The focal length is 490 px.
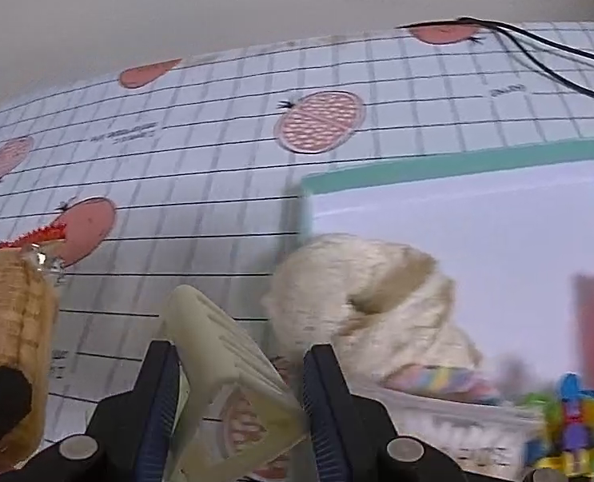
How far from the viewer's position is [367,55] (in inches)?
15.45

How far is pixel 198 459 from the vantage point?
11.3 centimetres

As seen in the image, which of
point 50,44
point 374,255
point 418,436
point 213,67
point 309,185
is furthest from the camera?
point 50,44

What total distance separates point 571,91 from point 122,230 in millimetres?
348

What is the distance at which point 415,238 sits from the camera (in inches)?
10.63

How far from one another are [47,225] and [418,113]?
29.5cm

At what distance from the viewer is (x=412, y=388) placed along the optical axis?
0.590ft

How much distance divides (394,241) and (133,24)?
0.373 m

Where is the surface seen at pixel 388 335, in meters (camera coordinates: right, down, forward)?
(0.034, 0.035, 0.179)

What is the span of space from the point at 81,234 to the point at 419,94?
27.2 cm

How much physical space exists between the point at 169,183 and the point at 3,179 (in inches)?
7.78

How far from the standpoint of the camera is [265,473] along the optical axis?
0.695 ft

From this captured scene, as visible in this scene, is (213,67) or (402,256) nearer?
(402,256)

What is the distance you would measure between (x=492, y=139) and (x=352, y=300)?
17.2cm

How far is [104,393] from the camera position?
0.253 m

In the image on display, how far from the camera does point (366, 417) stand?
9.4 centimetres

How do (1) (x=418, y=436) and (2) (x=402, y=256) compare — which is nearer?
(1) (x=418, y=436)

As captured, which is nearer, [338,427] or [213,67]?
[338,427]

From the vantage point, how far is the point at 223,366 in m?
0.113

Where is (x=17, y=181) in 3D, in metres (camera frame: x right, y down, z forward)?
(-0.258, -0.054, 0.402)

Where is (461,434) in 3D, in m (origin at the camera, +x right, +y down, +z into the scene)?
(0.059, 0.067, 0.156)

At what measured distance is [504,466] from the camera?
0.152 meters

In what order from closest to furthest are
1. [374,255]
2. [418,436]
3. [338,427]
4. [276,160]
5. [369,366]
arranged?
[338,427], [418,436], [369,366], [374,255], [276,160]
